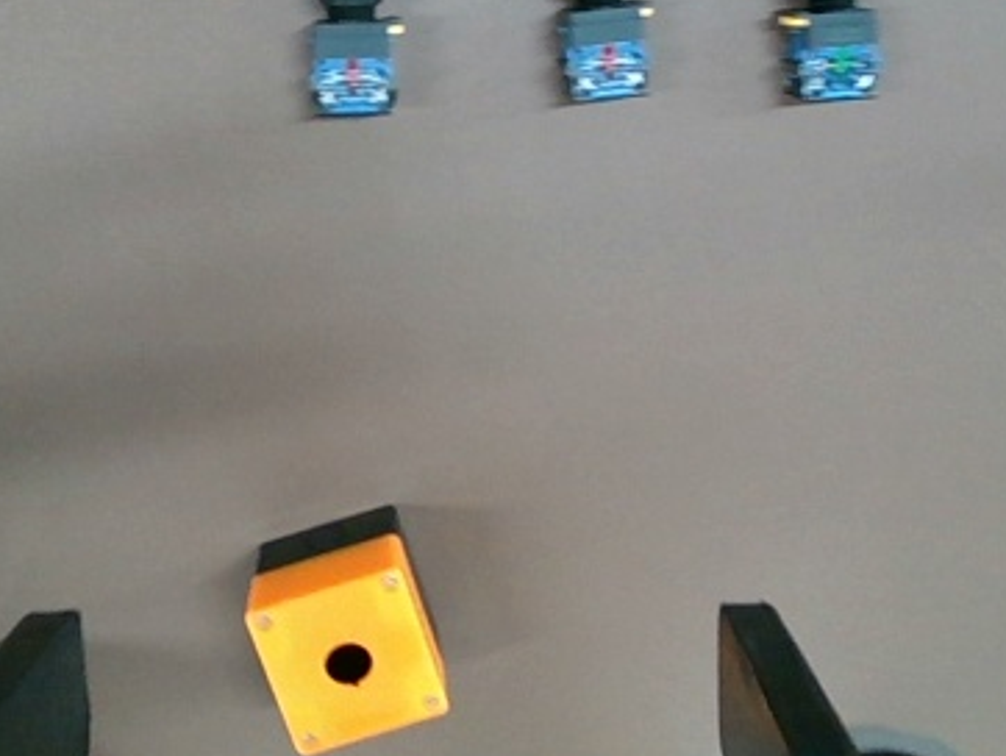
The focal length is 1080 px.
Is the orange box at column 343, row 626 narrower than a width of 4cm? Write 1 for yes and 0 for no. 0
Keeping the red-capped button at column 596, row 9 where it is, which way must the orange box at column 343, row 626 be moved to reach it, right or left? right
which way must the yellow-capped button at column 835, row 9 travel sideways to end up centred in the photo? left
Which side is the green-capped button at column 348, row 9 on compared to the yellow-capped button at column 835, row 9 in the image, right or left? left
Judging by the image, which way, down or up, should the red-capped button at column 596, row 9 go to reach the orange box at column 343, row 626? down
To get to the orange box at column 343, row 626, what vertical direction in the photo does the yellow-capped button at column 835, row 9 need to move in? down
